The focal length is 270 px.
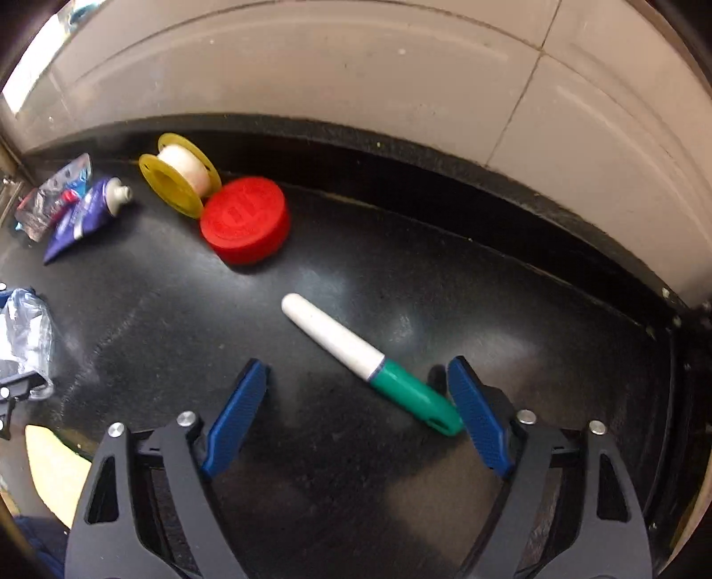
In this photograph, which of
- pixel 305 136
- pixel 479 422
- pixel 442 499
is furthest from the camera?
pixel 305 136

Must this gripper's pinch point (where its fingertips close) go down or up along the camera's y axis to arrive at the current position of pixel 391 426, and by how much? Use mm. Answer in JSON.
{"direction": "down", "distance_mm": 26}

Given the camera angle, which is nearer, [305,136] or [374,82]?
[374,82]

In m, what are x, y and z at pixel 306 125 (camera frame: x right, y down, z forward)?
(-0.029, -0.094, 0.131)

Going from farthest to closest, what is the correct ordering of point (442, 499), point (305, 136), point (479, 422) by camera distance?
point (305, 136) > point (442, 499) > point (479, 422)

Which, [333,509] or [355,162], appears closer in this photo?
[333,509]

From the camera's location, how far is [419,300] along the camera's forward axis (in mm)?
140

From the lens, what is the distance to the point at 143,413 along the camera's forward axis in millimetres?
108

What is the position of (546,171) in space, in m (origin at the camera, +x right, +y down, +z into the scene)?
(0.100, -0.065, 0.109)

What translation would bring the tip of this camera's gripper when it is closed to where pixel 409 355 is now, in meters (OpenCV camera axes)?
(0.024, -0.006, 0.000)

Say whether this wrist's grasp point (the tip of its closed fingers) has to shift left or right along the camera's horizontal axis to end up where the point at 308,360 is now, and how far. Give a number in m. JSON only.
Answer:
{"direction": "left", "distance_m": 0.025}

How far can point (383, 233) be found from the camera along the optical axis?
0.153 metres

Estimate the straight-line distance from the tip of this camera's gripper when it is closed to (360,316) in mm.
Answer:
26

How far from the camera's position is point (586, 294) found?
0.480 ft

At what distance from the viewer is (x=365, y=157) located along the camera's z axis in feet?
0.422

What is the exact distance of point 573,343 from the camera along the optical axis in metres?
0.134

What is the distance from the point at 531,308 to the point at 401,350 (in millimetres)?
87

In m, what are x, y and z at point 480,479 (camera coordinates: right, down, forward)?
(0.063, 0.096, 0.106)

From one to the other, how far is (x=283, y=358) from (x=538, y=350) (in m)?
0.141

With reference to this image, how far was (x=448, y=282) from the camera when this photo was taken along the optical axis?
0.144 metres

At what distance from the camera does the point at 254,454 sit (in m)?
0.107

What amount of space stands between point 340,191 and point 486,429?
0.144 meters

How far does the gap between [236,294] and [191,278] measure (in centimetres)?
3.4

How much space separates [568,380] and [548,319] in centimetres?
4.2

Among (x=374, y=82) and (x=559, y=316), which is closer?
(x=374, y=82)

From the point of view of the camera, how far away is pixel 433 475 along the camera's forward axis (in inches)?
4.25

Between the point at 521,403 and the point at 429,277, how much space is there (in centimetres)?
8.9
